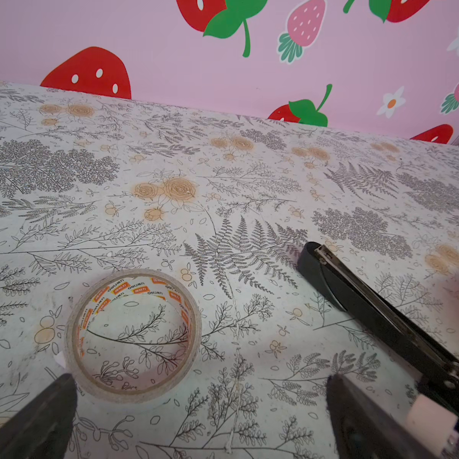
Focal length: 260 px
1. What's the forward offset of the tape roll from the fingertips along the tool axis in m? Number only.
0.091
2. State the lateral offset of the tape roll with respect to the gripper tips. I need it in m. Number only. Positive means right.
-0.053
